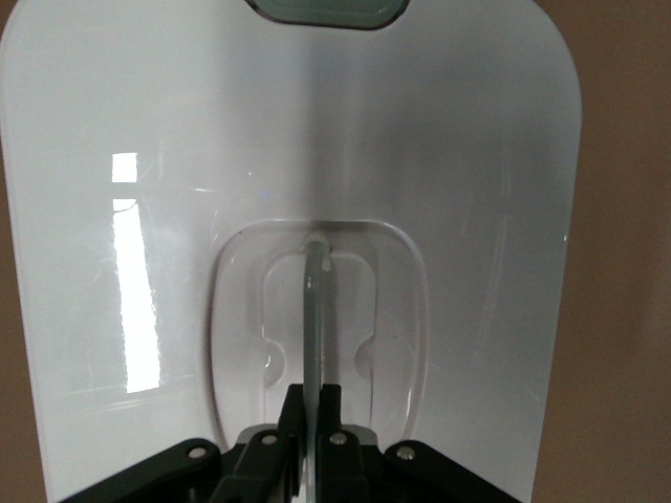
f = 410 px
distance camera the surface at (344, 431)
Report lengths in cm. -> Roughly 12.3 cm from the viewpoint.
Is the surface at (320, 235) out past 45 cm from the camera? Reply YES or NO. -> NO
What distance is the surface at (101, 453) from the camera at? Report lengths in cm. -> Maybe 18.9 cm.
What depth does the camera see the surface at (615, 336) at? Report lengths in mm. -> The camera is 344 mm from the surface at (615, 336).
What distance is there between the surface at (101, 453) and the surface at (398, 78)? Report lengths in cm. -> Best guess: 22.3 cm.
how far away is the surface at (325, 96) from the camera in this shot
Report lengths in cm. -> Maybe 18.1 cm.
